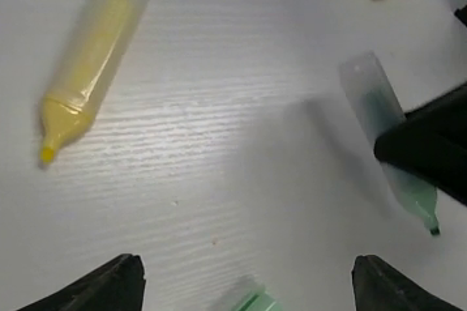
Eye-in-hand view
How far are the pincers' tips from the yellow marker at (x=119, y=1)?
16.0 cm.
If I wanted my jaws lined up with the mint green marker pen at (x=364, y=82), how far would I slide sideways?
6.0 cm right.
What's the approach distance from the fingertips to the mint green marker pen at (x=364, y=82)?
14.4 cm.
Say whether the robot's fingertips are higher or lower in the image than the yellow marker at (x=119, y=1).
Lower.
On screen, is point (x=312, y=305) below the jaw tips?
Yes.
